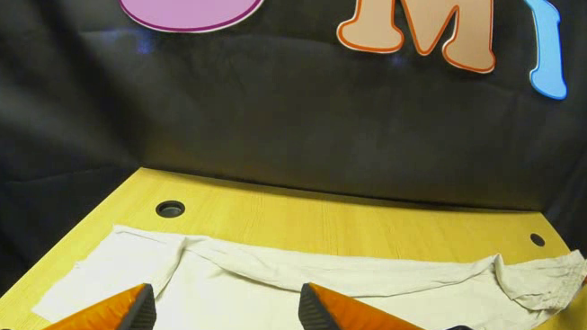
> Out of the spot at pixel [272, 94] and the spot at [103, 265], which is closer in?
the spot at [103, 265]
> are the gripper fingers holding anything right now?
No, nothing visible between them
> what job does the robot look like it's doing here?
Probably spreading or folding a cloth
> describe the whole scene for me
A crumpled off-white cloth lies on a yellow wooden table with dark round holes near its back corners. Behind the table hangs a black backdrop with large colourful cut-out shapes, some of them letters. Two orange and black gripper fingers show at the bottom edge.
